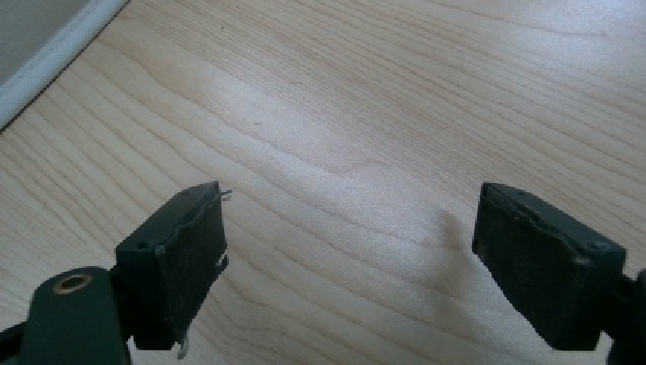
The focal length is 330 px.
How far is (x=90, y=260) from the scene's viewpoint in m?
0.123

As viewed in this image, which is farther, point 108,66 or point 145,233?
point 108,66

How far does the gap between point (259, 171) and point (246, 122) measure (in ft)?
0.074

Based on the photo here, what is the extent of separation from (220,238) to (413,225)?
0.221 ft

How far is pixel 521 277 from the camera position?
0.246ft

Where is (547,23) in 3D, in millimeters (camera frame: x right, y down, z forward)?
(97, -68, 141)

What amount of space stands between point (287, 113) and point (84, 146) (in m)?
0.087

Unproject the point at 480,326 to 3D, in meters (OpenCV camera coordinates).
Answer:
(0.052, 0.047, 0.108)

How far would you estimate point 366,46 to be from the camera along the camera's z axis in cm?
14.4

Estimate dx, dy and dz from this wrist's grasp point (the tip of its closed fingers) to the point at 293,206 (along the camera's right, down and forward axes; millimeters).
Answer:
(-20, 2, 12)

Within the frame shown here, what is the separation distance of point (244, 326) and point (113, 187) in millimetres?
76

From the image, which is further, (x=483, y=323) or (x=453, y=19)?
(x=453, y=19)

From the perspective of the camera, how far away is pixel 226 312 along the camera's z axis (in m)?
0.115

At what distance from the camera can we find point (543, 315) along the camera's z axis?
69 mm

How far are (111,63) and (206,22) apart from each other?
4.7cm

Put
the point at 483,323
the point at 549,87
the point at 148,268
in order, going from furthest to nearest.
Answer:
the point at 549,87 → the point at 483,323 → the point at 148,268

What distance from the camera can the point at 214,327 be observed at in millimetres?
113

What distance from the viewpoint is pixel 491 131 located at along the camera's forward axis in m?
0.128

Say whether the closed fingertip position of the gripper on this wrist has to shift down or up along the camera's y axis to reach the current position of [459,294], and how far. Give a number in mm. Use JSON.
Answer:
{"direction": "down", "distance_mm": 31}

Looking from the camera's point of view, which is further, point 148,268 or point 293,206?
point 293,206

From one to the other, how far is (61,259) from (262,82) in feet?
0.341

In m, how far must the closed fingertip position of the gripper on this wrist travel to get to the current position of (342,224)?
0.013

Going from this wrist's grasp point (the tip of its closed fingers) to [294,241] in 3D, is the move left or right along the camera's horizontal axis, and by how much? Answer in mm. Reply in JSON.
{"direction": "left", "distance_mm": 19}

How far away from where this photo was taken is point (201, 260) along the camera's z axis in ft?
0.259

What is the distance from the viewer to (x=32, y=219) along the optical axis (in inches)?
5.12

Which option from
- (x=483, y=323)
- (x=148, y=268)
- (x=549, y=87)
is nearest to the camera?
(x=148, y=268)

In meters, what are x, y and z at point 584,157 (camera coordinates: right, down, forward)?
(0.098, -0.009, 0.123)
